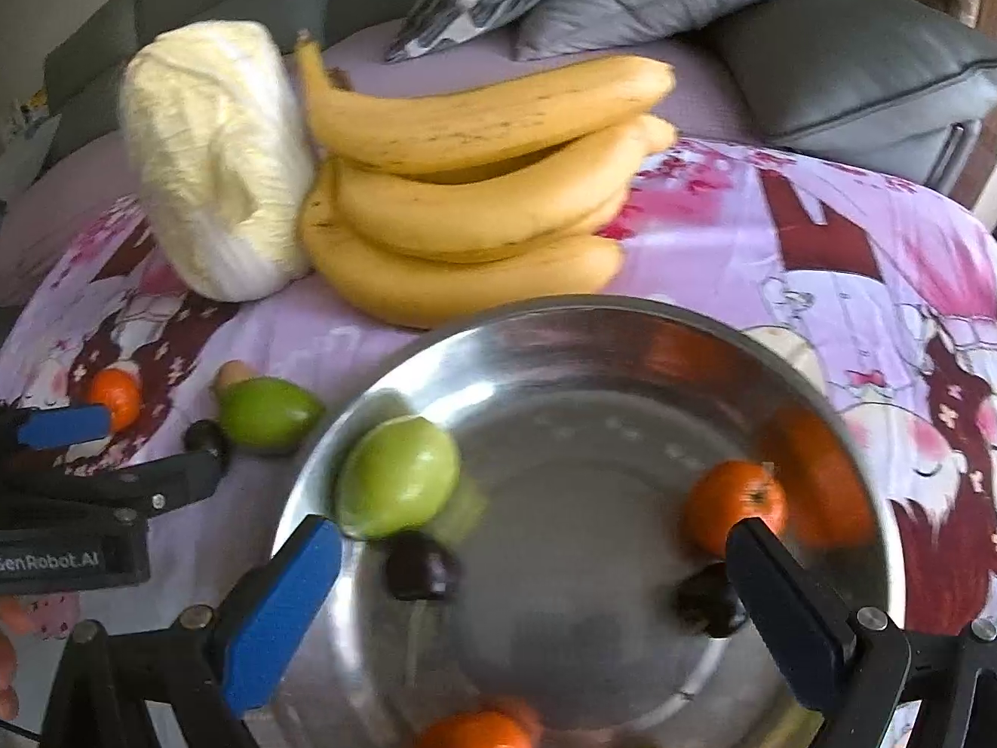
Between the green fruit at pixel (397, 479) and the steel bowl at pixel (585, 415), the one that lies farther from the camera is the steel bowl.
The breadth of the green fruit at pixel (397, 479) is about 4.0 cm.
